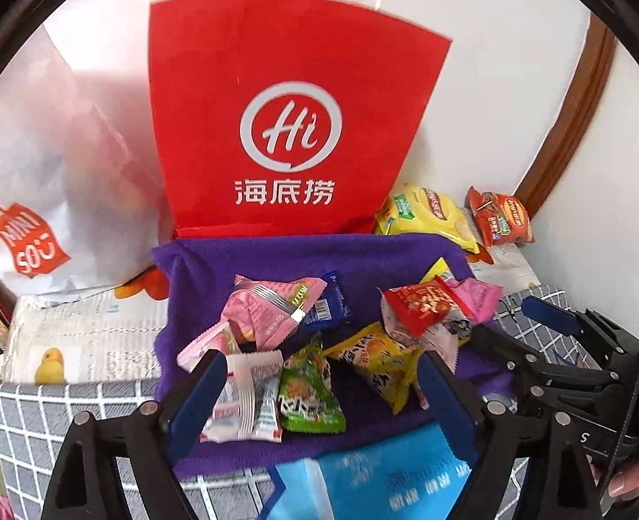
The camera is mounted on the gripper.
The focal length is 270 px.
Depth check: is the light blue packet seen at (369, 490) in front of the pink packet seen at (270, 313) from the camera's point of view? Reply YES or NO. YES
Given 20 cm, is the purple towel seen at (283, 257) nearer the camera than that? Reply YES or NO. NO
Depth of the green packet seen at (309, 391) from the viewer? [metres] 0.17 m
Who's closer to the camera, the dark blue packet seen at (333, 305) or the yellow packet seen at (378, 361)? The yellow packet
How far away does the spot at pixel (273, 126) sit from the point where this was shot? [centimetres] 19 cm
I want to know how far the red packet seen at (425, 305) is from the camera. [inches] 8 in
